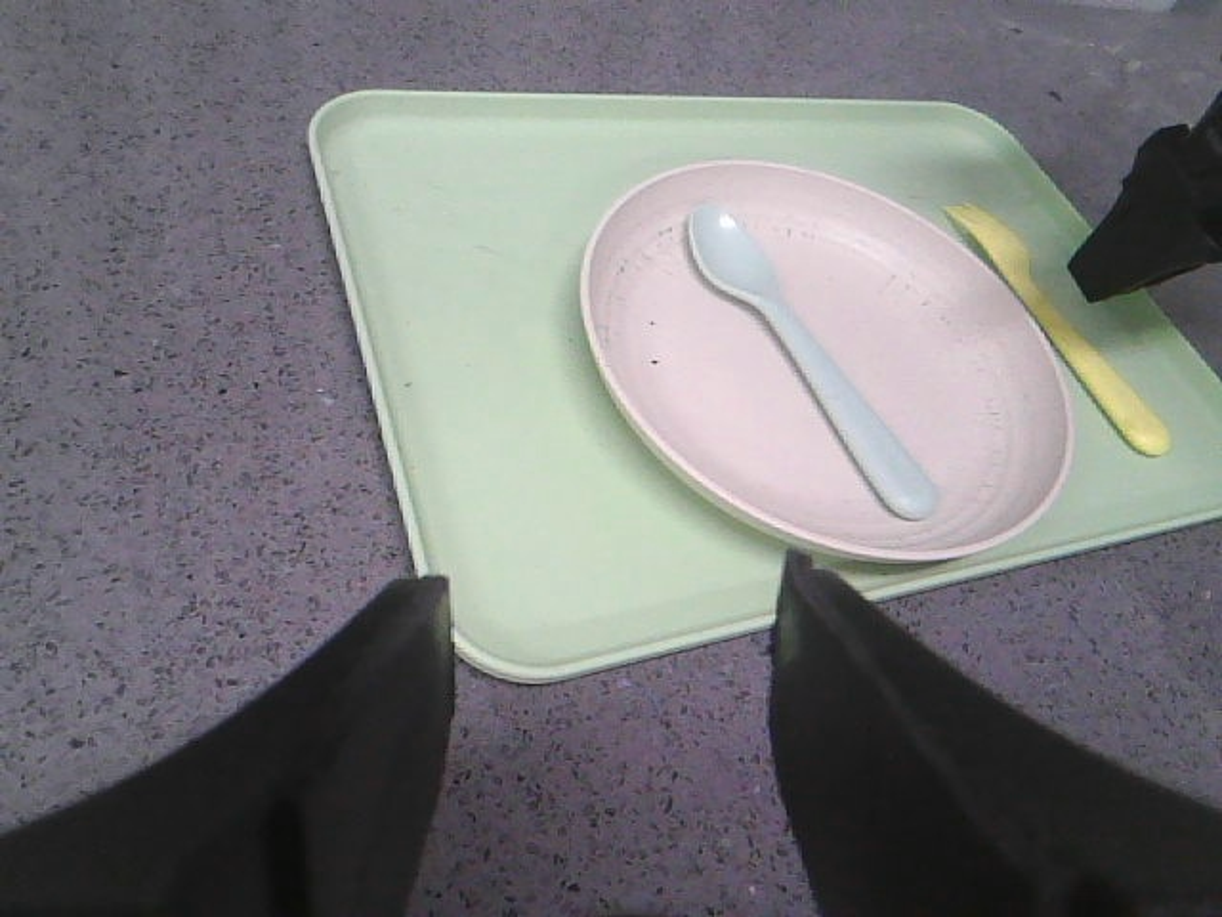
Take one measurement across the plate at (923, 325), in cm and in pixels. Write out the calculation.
Actual span: about 19.3 cm
Opposite edges: (592, 235), (1056, 493)
Span in the image = sqrt((1056 - 592)^2 + (493 - 235)^2) = 531 px
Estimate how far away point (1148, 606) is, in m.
0.359
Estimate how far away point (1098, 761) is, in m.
0.074
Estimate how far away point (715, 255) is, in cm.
39.4
